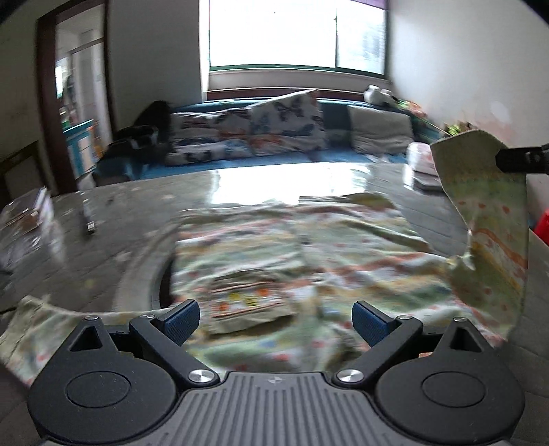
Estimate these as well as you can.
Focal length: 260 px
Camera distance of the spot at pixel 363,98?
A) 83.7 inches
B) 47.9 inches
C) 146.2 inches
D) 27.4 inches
A) 83.7 inches
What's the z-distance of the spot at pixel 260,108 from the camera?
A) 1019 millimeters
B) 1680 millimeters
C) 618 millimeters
B) 1680 millimeters
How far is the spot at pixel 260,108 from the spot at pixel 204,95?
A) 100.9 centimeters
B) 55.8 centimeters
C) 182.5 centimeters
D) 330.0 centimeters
B) 55.8 centimeters
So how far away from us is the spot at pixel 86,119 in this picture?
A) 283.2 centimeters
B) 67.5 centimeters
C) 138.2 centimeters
A) 283.2 centimeters
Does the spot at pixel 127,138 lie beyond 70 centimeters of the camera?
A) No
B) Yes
B) Yes
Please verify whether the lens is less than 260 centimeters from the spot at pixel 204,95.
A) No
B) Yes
B) Yes
